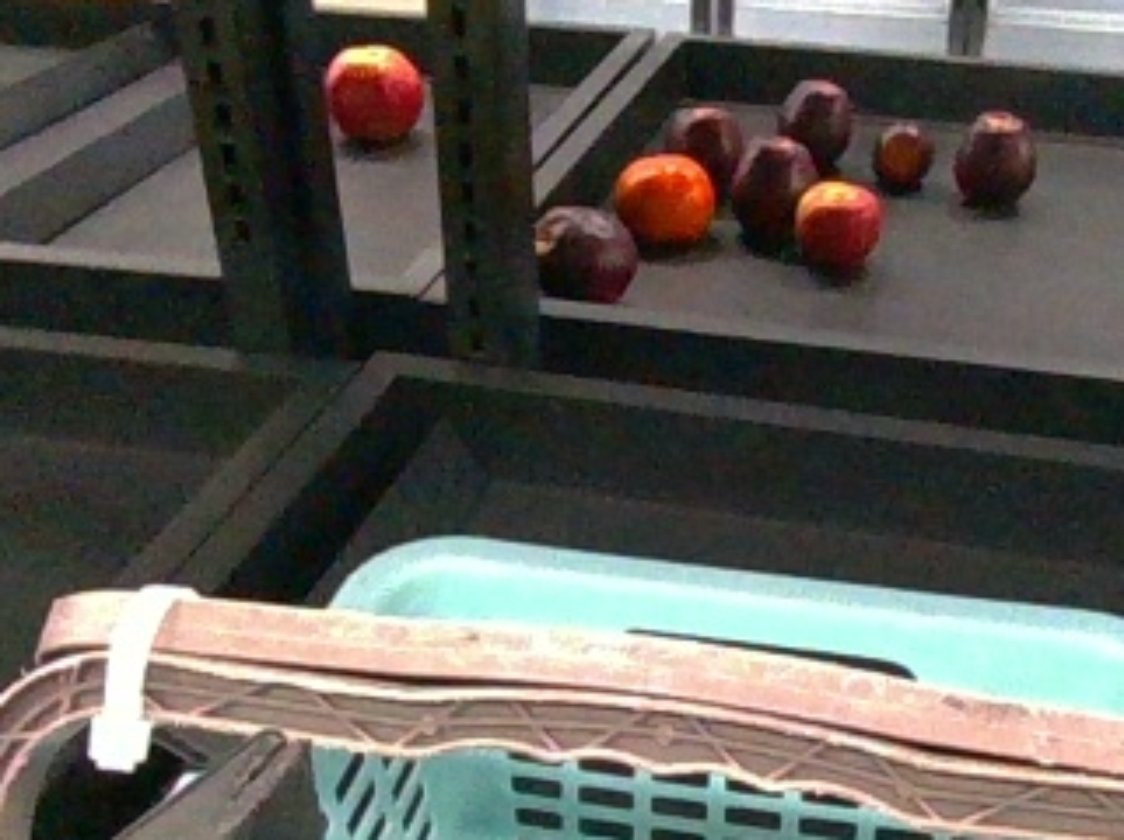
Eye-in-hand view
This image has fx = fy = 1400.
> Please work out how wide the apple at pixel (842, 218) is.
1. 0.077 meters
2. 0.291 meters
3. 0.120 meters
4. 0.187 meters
1
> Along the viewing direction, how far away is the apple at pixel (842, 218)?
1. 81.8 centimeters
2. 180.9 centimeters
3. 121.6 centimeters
3
